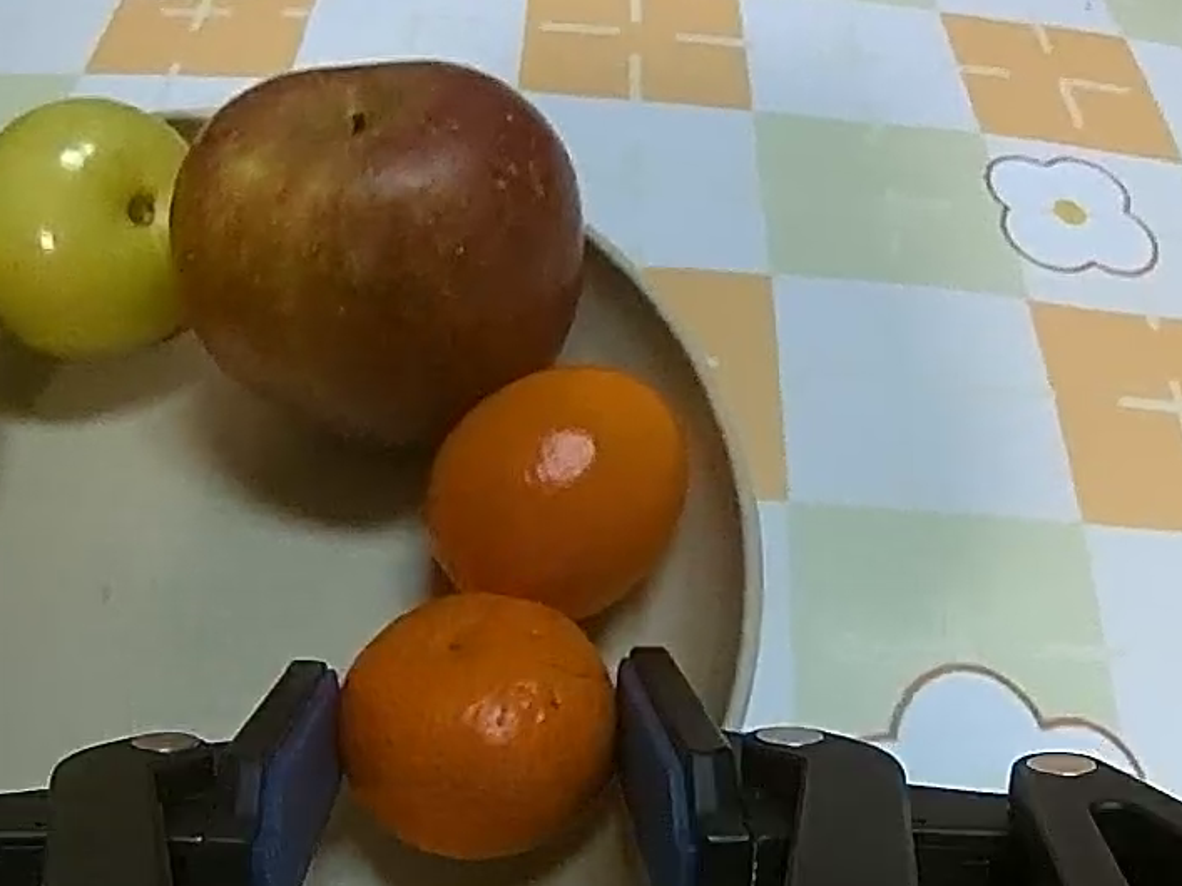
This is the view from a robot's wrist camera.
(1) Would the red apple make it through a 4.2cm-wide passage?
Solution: no
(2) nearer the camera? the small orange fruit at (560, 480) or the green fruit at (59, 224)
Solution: small orange fruit
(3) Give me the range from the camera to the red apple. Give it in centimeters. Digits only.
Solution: 17.3
